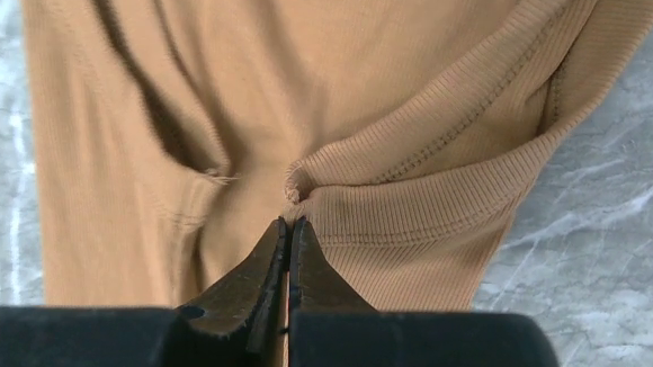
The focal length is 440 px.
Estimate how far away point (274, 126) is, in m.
0.165
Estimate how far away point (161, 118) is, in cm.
17.1
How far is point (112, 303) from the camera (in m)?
0.210
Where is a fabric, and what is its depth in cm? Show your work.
Pixel: (374, 72)
Endpoints: (33, 109), (592, 109)
Span in pixels = 592 − 33 = 559 px
Physical span ≈ 20.9 cm
Distance = focal length × physical span / span in pixels = 440 × 20.9 / 559 = 16.5 cm
